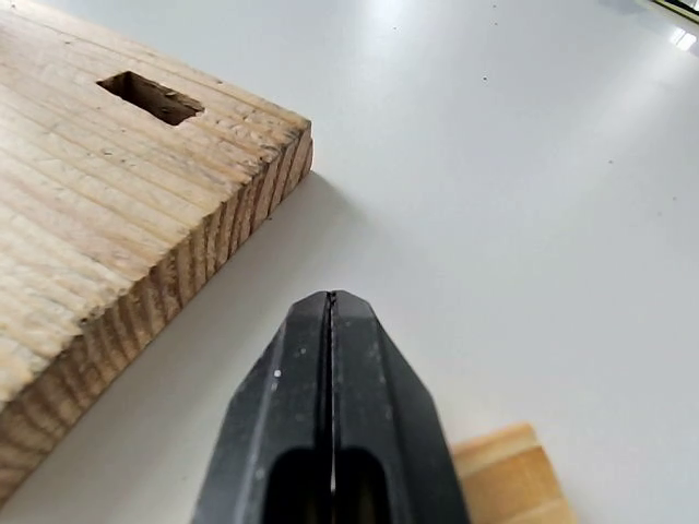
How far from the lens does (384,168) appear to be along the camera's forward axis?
14.8cm

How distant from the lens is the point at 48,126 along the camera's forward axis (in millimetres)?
103

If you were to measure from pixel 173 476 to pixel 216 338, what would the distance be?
0.04 meters

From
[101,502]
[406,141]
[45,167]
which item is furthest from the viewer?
[406,141]

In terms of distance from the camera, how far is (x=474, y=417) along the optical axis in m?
0.10

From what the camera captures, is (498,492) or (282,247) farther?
(282,247)

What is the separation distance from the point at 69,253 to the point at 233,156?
0.176 ft

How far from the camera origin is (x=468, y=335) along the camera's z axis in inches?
4.32

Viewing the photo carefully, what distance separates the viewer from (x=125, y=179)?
9.6cm

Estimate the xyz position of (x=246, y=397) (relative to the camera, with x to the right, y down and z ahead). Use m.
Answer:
(-0.018, 0.022, 0.063)

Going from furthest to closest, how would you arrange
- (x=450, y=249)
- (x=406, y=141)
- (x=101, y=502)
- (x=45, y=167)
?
(x=406, y=141) > (x=450, y=249) > (x=45, y=167) > (x=101, y=502)

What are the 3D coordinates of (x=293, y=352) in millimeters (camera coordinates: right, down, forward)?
(-10, 15, 70)

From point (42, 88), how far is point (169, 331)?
3.87 inches

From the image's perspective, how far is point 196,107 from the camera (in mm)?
122

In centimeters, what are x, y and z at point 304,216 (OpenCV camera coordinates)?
(-1.4, -2.5, 12.8)

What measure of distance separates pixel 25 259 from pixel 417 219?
0.400 feet

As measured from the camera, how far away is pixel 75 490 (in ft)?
0.24

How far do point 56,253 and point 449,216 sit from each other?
130 millimetres

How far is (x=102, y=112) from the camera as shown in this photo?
11.0 cm

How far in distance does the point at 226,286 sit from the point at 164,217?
0.03 m

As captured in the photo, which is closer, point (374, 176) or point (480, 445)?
point (480, 445)

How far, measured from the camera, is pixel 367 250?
0.12 metres

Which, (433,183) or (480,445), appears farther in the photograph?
(433,183)
